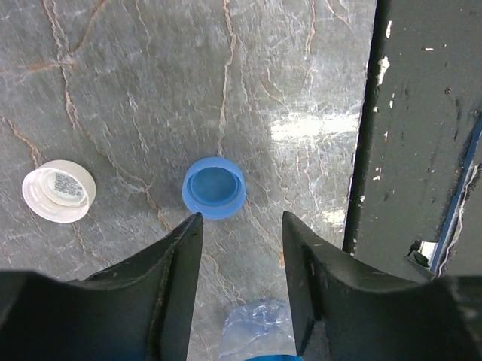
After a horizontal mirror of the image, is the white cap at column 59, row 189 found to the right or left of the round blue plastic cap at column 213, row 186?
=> Right.
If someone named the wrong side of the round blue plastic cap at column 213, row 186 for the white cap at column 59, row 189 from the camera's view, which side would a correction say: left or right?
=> Left.
